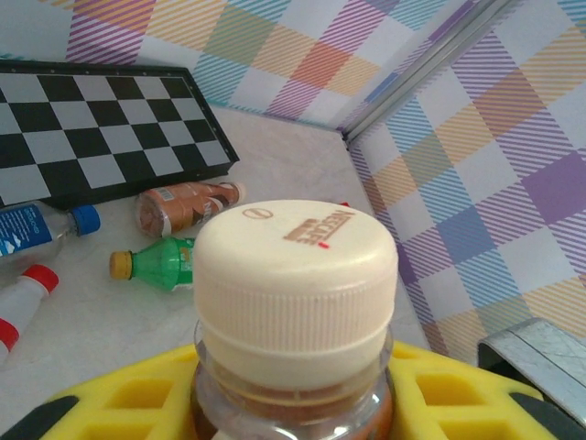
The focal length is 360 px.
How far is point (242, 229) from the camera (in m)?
0.07
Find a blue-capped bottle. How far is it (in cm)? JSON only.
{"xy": [35, 229], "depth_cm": 32.9}
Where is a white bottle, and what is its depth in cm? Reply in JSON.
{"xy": [21, 298], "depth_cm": 31.8}
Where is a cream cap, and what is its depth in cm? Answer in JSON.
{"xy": [296, 275], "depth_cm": 5.3}
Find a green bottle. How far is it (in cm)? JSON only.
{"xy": [161, 265], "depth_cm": 39.0}
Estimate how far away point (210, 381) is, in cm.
6.6
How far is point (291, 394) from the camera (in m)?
0.06
